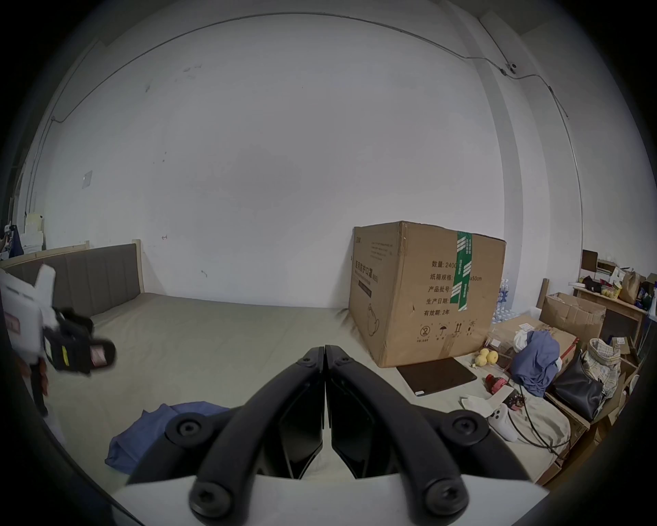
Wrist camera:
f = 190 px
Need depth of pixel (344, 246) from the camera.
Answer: approx. 114.7 cm
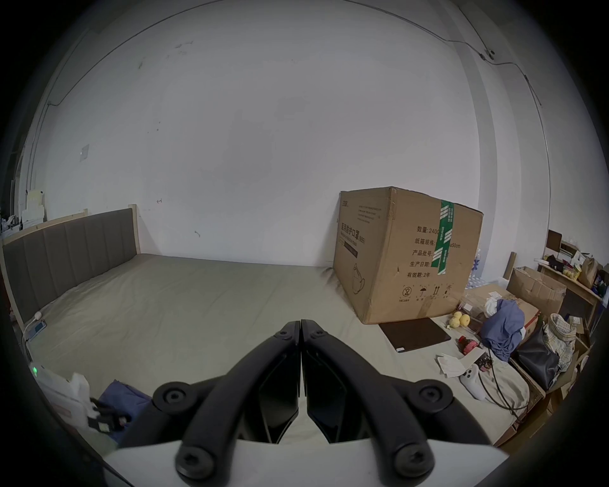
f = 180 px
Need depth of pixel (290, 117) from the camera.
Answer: approx. 93.8 cm
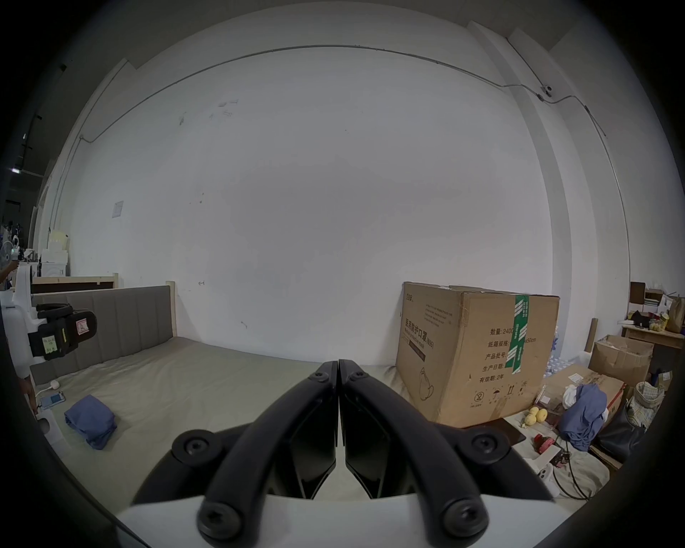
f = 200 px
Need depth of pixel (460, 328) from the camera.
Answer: approx. 51.1 cm
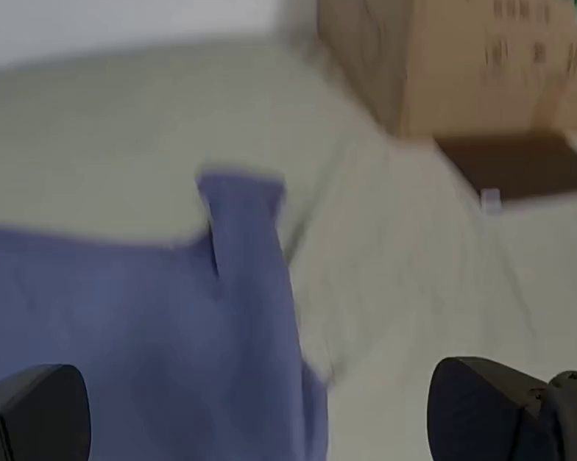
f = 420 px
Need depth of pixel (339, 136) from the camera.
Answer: approx. 61.6 cm
